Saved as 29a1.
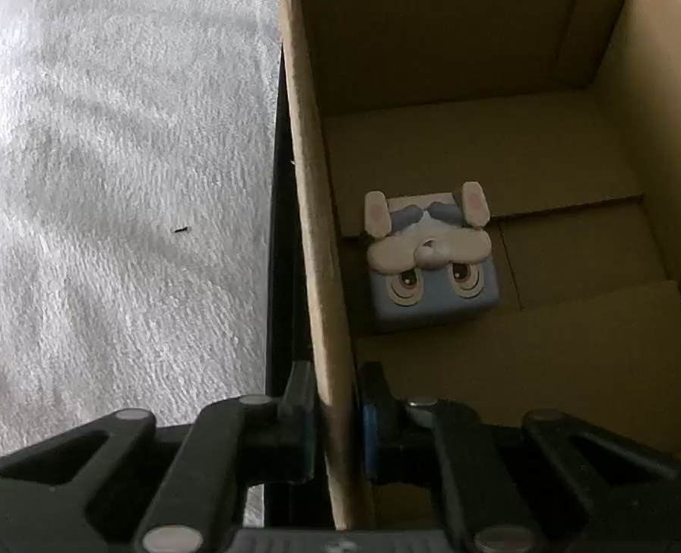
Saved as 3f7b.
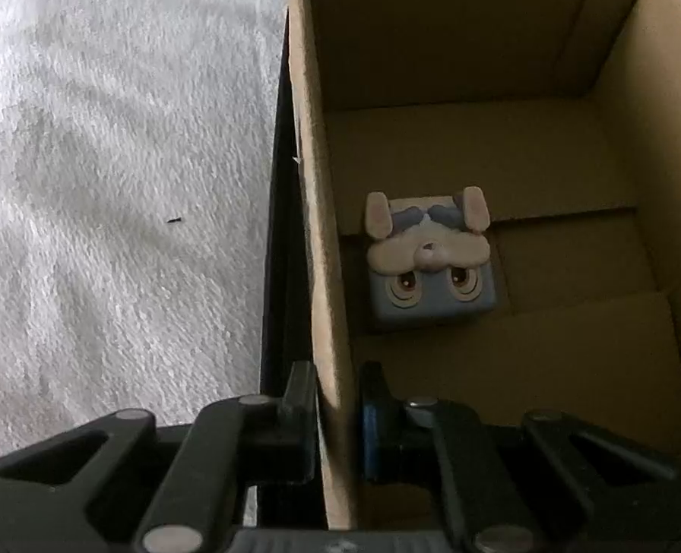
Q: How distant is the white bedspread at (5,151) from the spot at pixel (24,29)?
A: roughly 110 millimeters
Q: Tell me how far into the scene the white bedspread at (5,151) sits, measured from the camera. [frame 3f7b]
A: roughly 257 millimeters
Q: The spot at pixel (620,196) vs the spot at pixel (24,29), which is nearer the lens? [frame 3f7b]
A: the spot at pixel (620,196)
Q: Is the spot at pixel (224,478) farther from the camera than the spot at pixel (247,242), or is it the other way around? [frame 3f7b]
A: the spot at pixel (247,242)
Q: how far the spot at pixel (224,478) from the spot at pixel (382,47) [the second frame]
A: roughly 192 millimeters
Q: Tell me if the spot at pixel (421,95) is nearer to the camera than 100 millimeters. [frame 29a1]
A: no
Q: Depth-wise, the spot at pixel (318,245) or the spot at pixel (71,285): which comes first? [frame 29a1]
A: the spot at pixel (318,245)
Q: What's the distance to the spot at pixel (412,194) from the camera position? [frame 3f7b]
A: roughly 231 millimeters
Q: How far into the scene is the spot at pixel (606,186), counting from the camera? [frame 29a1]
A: roughly 227 millimeters
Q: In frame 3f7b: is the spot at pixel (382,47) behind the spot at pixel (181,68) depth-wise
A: no
